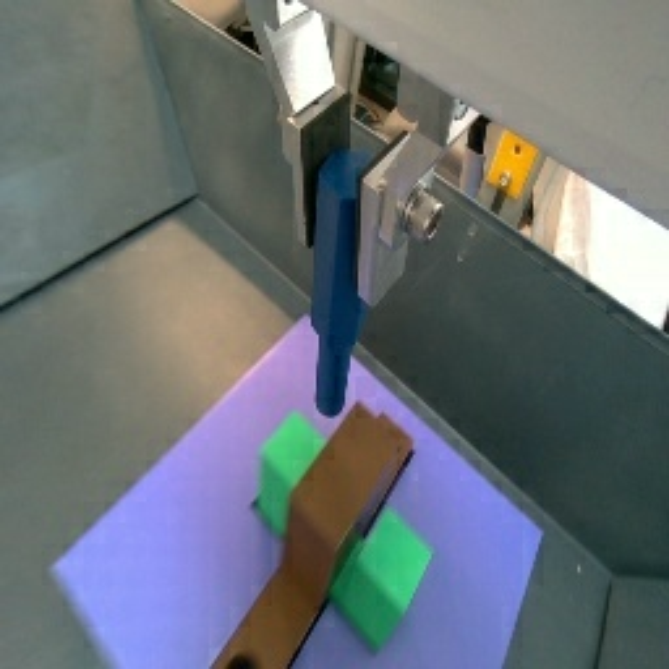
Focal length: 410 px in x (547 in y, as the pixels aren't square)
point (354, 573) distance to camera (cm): 21.9
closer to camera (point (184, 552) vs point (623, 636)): point (184, 552)
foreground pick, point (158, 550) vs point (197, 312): point (158, 550)
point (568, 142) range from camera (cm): 6.4
